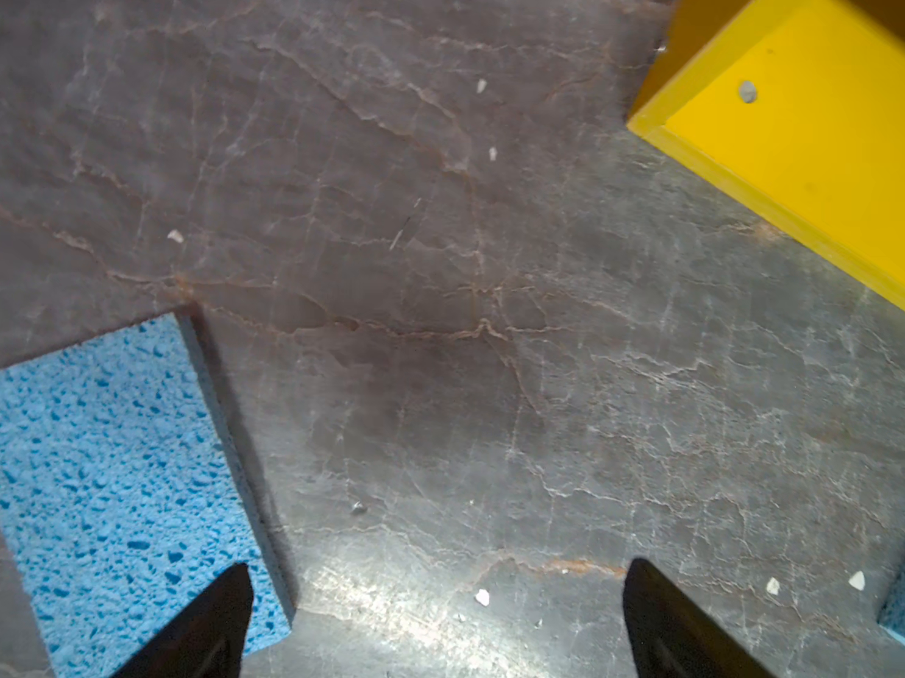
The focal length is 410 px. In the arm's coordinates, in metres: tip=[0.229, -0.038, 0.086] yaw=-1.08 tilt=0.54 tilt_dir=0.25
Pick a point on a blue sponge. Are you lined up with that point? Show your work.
Blue sponge: pixel (102, 448)
Going straight down, the gripper lands at: (406, 489)
Error right in the picture ≈ -0.112 m
Error up in the picture ≈ 0.020 m
Picture right, in the arm's axes = (cos(yaw), sin(yaw)) = (cos(-1.08), sin(-1.08)) = (0.471, -0.882)
Picture up, in the arm's axes = (-sin(yaw), cos(yaw)) = (0.882, 0.471)
Move = error right · picture right + error up · picture up = -0.112 · (0.471, -0.882) + 0.020 · (0.882, 0.471) = (-0.035, 0.108) m
Target = tip + move = (0.229, -0.038) + (-0.035, 0.108) = (0.194, 0.070) m
Length of the move = √((-0.035)² + 0.108²) = 0.114 m
Lined up (within 0.02 m)? 0.114 ≥ 0.02, so no
